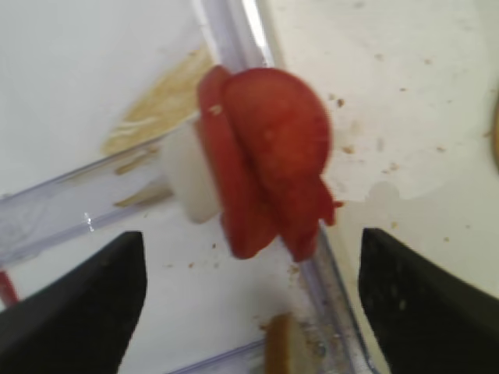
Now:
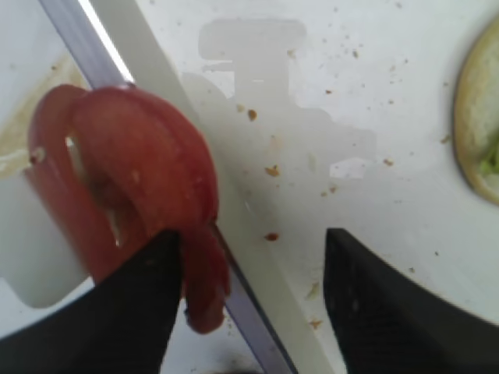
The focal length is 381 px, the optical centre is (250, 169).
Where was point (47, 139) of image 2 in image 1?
[216, 101]
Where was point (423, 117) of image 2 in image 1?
[472, 116]
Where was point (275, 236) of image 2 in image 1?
[341, 204]
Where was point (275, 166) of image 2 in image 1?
[351, 145]
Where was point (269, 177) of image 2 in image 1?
[345, 154]
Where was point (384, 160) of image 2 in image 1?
[437, 148]
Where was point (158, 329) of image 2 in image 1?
on the gripper
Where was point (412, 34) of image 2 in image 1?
[470, 51]
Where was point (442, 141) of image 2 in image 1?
[484, 135]
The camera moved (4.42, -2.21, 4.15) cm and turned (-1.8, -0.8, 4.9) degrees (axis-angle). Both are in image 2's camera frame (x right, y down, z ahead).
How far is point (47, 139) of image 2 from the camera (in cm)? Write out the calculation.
Match in image 1: (216, 101)
Lens distortion: small
Without the rotation = (216, 101) rotated by (1.8, 0.8, -4.9) degrees = (215, 92)
Shift in x = 215 - 47 = 168 px
Pixels from centre = 215 - 250 = -35 px
Depth = (focal length * move right - pixels from centre * move ahead) / shift = (381 * 4.42 - (-35) * 4.15) / 168 = (1684.02 - (-145.25)) / 168 = 1829.27 / 168 = 10.9 cm
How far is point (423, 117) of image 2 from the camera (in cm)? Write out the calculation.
Match in image 1: (472, 116)
Lens distortion: small
Without the rotation = (472, 116) rotated by (1.8, 0.8, -4.9) degrees = (475, 84)
Shift in x = 475 - 423 = 52 px
Pixels from centre = 475 - 250 = 225 px
Depth = (focal length * move right - pixels from centre * move ahead) / shift = (381 * 4.42 - 225 * 4.15) / 52 = (1684.02 - 933.75) / 52 = 750.27 / 52 = 14.4 cm
